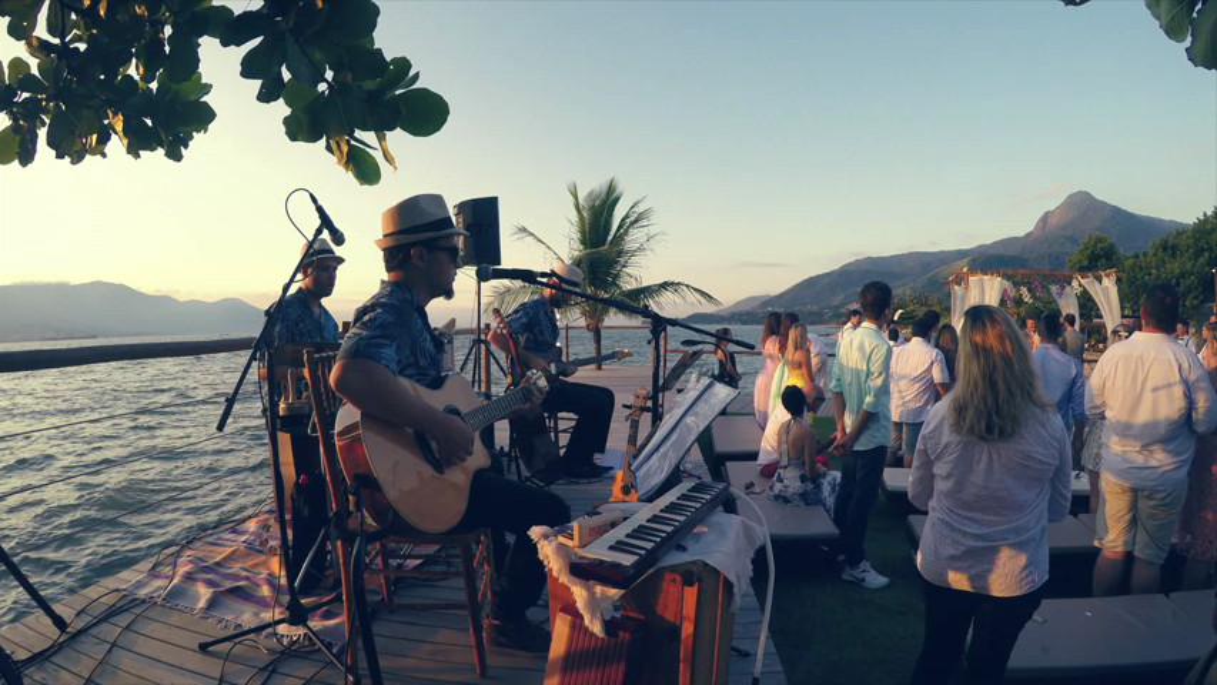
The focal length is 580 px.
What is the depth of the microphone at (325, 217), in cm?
309.0
